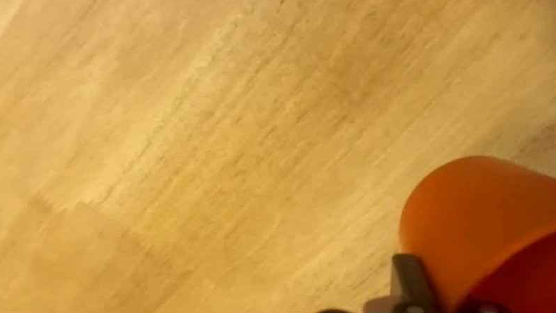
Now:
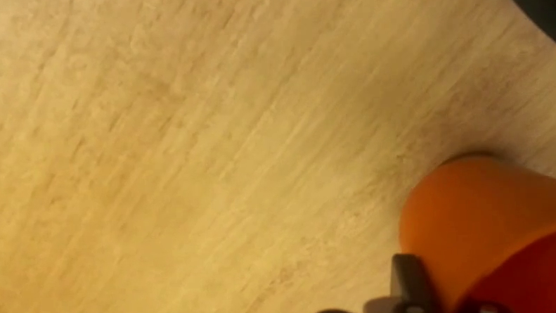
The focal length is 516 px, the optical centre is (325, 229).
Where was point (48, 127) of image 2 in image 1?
[249, 116]
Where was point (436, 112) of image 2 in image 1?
[546, 127]
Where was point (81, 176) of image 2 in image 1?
[264, 156]
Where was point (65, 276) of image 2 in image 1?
[230, 237]
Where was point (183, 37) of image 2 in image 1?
[369, 57]
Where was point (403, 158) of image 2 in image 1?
[515, 159]
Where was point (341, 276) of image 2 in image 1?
hidden
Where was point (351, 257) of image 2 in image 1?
hidden
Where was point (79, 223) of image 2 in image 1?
[253, 193]
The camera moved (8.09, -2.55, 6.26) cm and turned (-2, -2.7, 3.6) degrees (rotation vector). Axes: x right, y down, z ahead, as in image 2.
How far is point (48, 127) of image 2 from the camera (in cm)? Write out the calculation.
Same point in image 1: (249, 116)
Lens distortion: small
Corrected for the turn = (249, 116) rotated by (2, 2.7, -3.6) degrees = (266, 102)
Shift in x = 266 − 48 = 218 px
Pixels from centre = 266 − 325 = -59 px
Depth = (focal length × move right − pixels from centre × move ahead) ÷ shift = (516 × 8.09 − (-59) × 6.26) ÷ 218 = (4174.44 − (-369.34)) ÷ 218 = 4543.78 ÷ 218 = 20.8 cm
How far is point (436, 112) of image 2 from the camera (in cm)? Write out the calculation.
Same point in image 1: (546, 127)
Lens distortion: small
Corrected for the turn = (546, 127) rotated by (2, 2.7, -3.6) degrees = (570, 91)
Shift in x = 570 − 436 = 134 px
Pixels from centre = 570 − 325 = 245 px
Depth = (focal length × move right − pixels from centre × move ahead) ÷ shift = (516 × 8.09 − 245 × 6.26) ÷ 134 = (4174.44 − 1533.7) ÷ 134 = 2640.74 ÷ 134 = 19.7 cm
